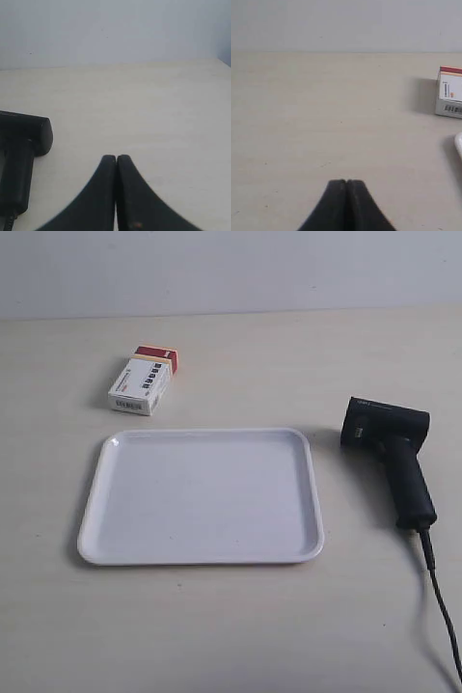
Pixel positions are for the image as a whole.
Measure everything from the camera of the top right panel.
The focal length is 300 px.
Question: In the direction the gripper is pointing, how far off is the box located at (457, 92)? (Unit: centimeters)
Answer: 35.5 centimeters

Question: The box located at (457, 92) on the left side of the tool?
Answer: no

